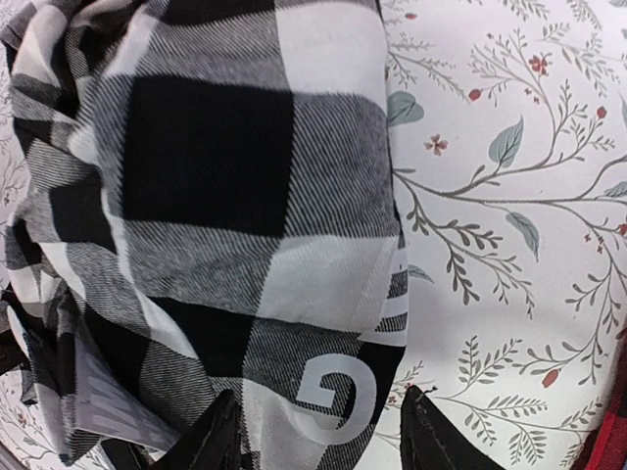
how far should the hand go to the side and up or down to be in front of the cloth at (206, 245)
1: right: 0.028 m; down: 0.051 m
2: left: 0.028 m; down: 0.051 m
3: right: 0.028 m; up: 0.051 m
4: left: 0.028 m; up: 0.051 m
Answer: 4
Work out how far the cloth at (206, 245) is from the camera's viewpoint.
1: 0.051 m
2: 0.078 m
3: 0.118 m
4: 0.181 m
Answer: 2
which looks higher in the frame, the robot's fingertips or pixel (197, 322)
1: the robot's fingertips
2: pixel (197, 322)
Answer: 2
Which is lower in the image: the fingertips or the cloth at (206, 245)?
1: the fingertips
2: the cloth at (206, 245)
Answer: 1
